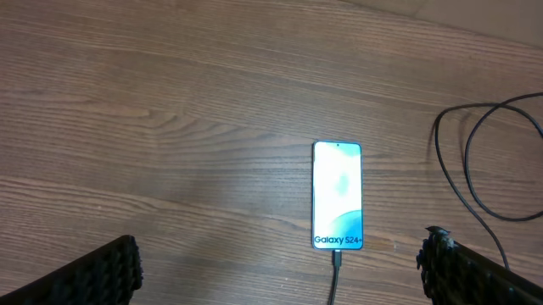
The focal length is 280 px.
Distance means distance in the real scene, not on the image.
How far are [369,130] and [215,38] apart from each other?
0.281 metres

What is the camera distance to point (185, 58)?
0.417 metres

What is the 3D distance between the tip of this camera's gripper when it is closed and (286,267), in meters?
0.318

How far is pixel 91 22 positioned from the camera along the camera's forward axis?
0.408 meters

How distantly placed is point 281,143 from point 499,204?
14.63 inches

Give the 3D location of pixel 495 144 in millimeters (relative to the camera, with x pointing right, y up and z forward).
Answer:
(379, 14, 463)

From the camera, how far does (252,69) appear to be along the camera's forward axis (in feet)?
1.403

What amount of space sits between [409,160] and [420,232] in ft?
0.367

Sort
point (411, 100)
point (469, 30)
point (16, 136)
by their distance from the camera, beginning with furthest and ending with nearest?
point (469, 30), point (411, 100), point (16, 136)

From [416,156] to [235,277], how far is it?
1.088 ft

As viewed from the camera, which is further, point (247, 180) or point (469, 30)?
point (469, 30)

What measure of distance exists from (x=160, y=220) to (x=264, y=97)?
231 mm

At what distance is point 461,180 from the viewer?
1.454ft

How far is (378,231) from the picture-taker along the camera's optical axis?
16.20 inches

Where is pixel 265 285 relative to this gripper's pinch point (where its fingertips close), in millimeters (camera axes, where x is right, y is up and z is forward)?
(-8, -150, 283)

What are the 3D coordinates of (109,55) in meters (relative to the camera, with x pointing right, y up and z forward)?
(-0.239, 0.144, 0.403)

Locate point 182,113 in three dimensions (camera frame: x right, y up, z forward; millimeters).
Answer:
(-131, 58, 403)

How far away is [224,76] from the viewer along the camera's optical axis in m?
0.420

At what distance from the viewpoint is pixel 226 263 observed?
0.376 metres

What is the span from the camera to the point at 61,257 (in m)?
0.351

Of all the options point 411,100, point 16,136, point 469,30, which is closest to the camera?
point 16,136

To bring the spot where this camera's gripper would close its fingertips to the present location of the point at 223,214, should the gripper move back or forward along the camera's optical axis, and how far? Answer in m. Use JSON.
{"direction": "forward", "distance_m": 0.291}

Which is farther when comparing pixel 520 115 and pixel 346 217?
pixel 520 115

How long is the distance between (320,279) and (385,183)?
17.4 centimetres

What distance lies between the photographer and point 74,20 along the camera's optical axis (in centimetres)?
40.5

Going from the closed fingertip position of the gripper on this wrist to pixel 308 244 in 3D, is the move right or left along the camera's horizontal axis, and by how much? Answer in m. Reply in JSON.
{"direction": "right", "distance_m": 0.053}

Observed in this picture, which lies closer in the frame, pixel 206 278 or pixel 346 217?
pixel 206 278
